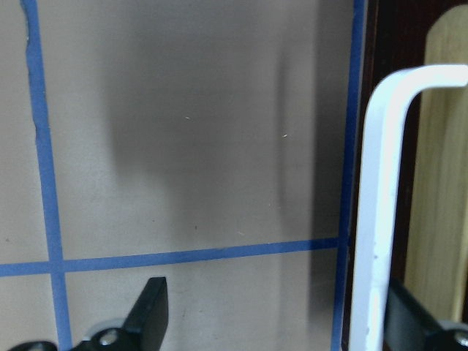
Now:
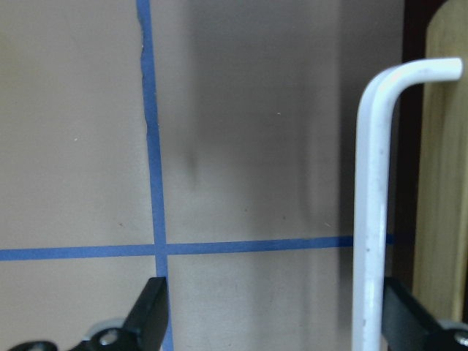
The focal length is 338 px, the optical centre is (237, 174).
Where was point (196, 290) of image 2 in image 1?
[100, 309]
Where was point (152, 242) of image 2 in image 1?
[46, 259]
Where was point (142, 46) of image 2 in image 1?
[28, 38]
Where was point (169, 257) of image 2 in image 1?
[67, 274]
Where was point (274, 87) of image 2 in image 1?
[181, 89]
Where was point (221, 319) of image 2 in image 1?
hidden
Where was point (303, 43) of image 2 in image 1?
[211, 44]
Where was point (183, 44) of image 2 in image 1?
[77, 38]
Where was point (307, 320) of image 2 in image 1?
[222, 331]
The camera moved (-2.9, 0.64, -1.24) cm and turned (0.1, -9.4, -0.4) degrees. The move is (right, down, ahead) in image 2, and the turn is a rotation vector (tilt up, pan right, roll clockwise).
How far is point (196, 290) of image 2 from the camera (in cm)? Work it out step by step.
Match in image 1: (100, 309)
Lens distortion: small
Corrected for the turn = (100, 309) rotated by (-0.1, 9.4, 0.4) degrees = (160, 302)
Disparity in x = 160 − 196 = -36 px
Pixels from centre = 160 − 237 = -77 px
Depth = (focal length × move right − pixels from centre × move ahead) ÷ disparity = (338 × (-2.9) − (-77) × (-1.24)) ÷ (-36) = (-980.2 − 95.48) ÷ (-36) = -1075.68 ÷ (-36) = 29.9 cm
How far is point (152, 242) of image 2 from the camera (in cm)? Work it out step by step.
Match in image 1: (46, 259)
Lens distortion: small
Corrected for the turn = (46, 259) rotated by (-0.1, 9.4, 0.4) degrees = (113, 252)
Disparity in x = 113 − 152 = -39 px
Pixels from centre = 113 − 237 = -124 px
Depth = (focal length × move right − pixels from centre × move ahead) ÷ disparity = (338 × (-2.9) − (-124) × (-1.24)) ÷ (-39) = (-980.2 − 153.76) ÷ (-39) = -1133.96 ÷ (-39) = 29.1 cm
